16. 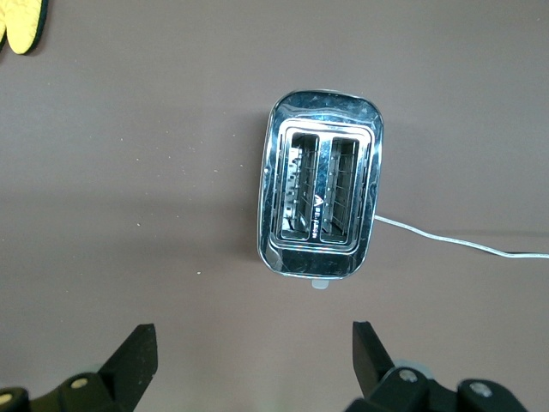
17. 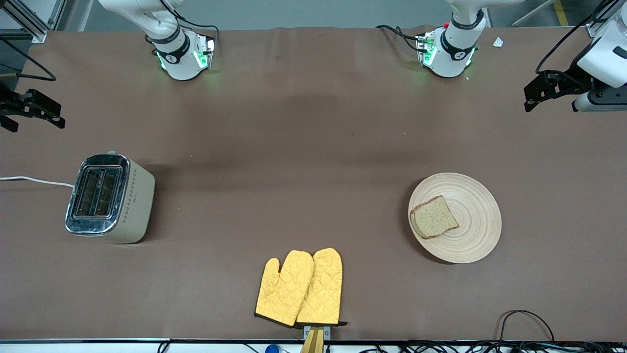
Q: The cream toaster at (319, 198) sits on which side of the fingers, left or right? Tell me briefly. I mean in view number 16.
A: Going by the photo, right.
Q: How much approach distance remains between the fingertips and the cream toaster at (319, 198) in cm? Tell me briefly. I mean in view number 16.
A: 27.4 cm.
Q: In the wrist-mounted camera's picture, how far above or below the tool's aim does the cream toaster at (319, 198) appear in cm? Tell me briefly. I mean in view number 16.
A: 3.9 cm up.
